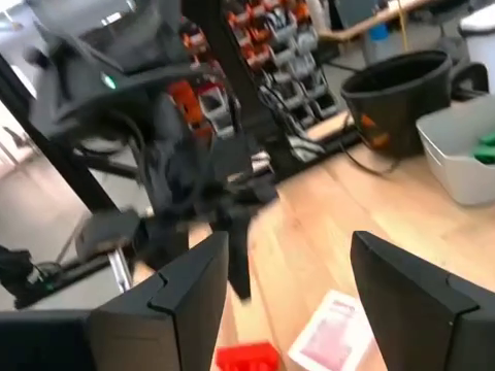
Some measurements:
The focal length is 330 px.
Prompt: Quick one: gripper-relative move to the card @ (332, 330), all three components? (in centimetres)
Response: Relative to the gripper's fingertips, the card @ (332, 330) is positioned 6.8 cm right, 20.6 cm down and 17.7 cm forward.

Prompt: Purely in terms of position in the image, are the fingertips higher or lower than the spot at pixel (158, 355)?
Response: In the image, the fingertips appear higher than the spot at pixel (158, 355).

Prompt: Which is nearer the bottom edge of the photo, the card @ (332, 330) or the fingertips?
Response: The card @ (332, 330) is closer to the bottom edge than the fingertips.

